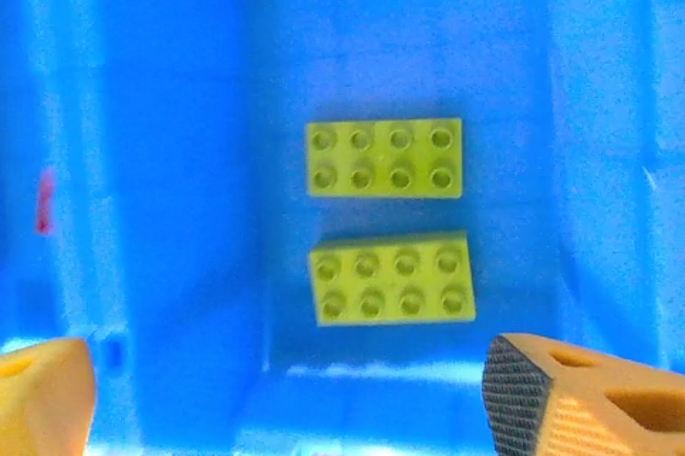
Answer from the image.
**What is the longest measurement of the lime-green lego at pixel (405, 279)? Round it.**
6 centimetres.

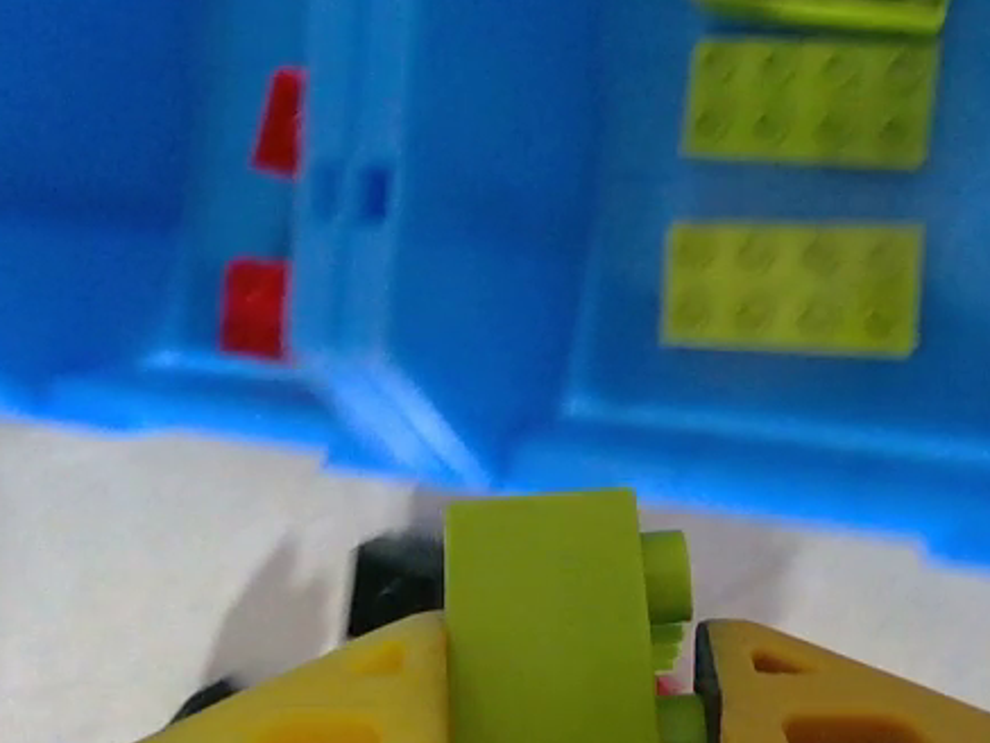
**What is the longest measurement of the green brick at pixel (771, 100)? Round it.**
6 centimetres.

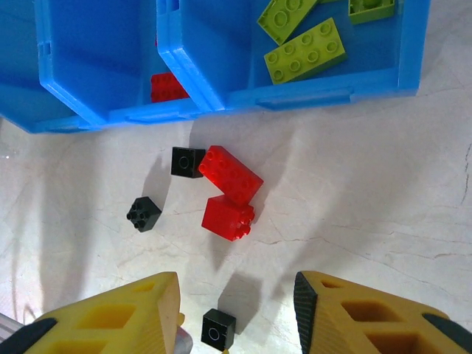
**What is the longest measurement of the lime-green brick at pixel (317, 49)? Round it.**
6 centimetres.

